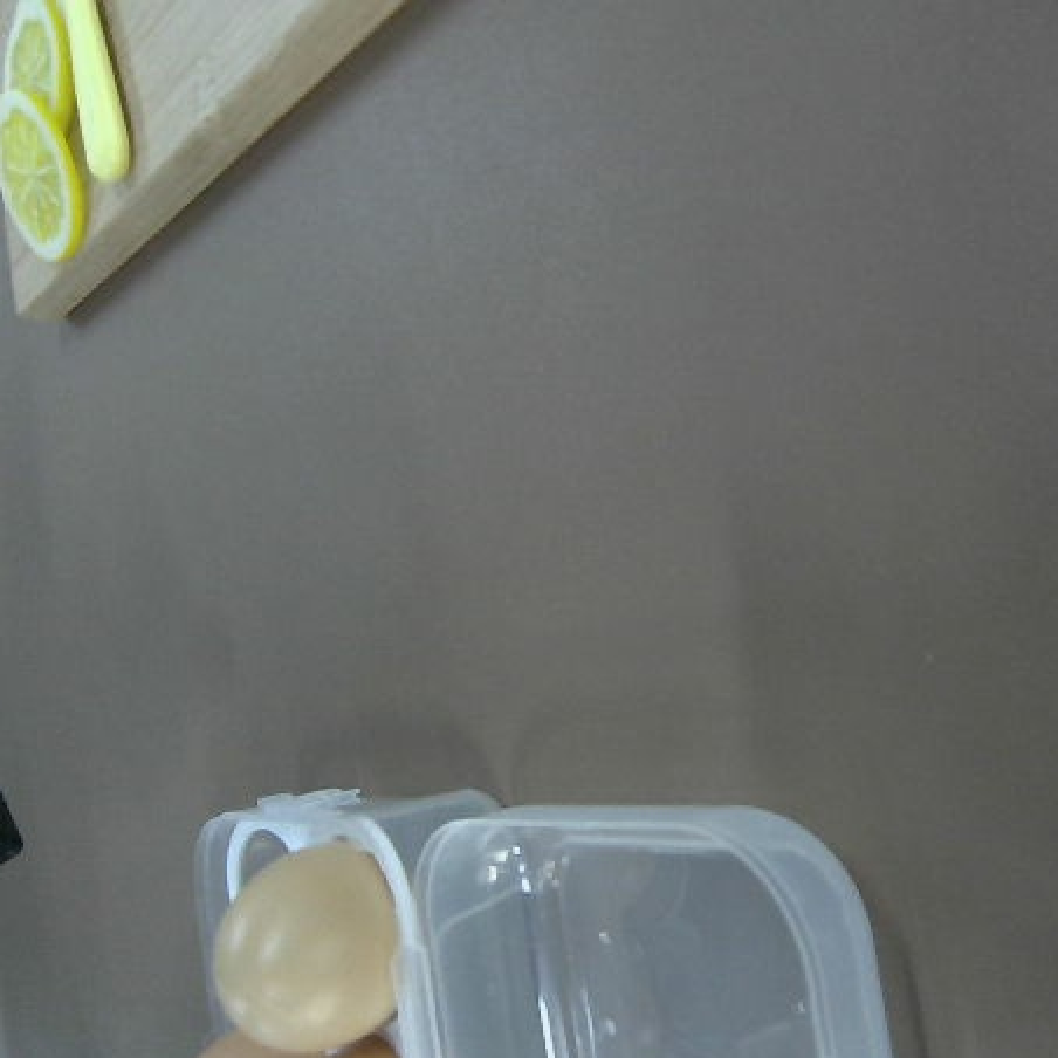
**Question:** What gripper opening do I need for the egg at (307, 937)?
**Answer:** In reality, the egg at (307, 937) is 3.8 cm wide.

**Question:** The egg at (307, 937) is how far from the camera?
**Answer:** The range from the camera to the egg at (307, 937) is 22.2 cm.

